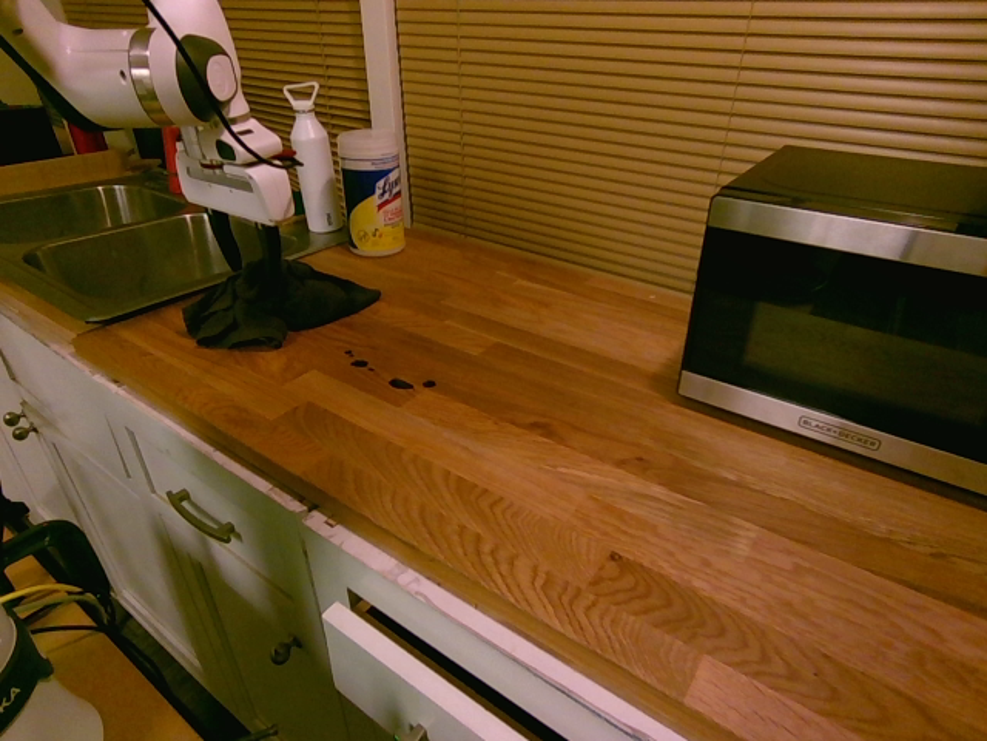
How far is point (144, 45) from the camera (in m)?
0.614
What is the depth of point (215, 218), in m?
0.854
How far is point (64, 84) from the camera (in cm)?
61.2
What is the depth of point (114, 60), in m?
0.614
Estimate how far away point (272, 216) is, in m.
0.761
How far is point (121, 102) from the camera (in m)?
0.631
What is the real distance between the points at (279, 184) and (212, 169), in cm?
9.3
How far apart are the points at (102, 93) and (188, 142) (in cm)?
12.5
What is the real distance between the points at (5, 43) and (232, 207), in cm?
27.9
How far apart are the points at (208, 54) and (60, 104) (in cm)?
15.9
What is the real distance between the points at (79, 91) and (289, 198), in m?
0.232
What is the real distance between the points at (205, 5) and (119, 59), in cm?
12.6
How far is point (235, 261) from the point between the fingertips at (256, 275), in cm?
4.3
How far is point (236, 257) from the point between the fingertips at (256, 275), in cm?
4.5
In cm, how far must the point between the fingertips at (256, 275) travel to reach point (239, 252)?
4.8
